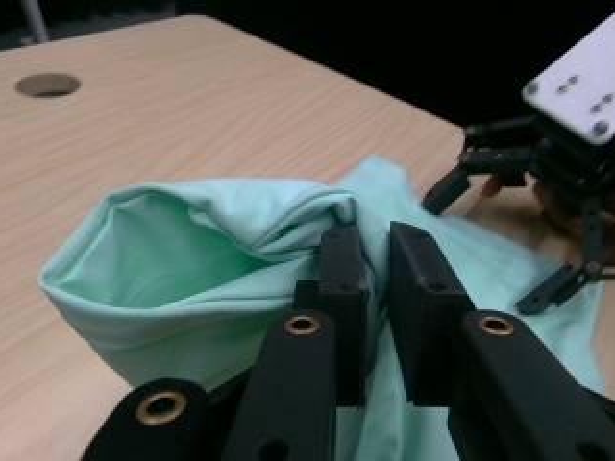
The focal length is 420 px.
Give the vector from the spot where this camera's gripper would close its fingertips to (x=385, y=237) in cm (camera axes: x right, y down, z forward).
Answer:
(0.3, -0.6, -0.3)

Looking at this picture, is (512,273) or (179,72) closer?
(512,273)

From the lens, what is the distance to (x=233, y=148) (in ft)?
1.143

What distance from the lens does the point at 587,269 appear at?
8.97 inches

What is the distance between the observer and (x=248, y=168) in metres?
0.331

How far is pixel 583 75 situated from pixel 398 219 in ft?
0.464

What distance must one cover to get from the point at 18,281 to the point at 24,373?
58 mm

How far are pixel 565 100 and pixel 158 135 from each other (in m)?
0.293

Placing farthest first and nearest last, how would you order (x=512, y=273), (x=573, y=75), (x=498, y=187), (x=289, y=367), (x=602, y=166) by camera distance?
(x=498, y=187), (x=512, y=273), (x=602, y=166), (x=573, y=75), (x=289, y=367)

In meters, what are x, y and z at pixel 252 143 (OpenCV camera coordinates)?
(-0.045, -0.074, 0.357)

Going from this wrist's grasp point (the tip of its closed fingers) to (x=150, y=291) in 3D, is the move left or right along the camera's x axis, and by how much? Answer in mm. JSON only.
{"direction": "left", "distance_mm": 67}

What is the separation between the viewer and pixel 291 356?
63 millimetres

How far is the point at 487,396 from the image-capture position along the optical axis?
5.8 centimetres

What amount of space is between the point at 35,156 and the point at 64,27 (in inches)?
88.04

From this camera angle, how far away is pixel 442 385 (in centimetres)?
7.9

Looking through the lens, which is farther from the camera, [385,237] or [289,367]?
[385,237]

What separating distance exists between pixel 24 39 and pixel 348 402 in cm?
242.9

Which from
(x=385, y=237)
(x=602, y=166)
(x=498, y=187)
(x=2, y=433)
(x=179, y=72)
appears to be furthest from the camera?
(x=179, y=72)

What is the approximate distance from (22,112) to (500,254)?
0.388m

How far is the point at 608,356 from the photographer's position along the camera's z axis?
0.238 metres

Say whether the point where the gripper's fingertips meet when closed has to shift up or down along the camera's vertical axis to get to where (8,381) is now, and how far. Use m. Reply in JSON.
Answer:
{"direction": "down", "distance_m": 0.060}

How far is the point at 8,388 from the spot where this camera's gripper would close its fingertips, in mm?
181

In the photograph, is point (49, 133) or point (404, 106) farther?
point (404, 106)

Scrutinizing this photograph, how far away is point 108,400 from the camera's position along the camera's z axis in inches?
7.62

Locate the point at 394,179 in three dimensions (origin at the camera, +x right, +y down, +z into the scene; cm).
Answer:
(7.1, -4.1, 33.4)

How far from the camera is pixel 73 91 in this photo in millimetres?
388

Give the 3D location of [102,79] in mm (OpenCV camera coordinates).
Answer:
(-193, -143, 407)
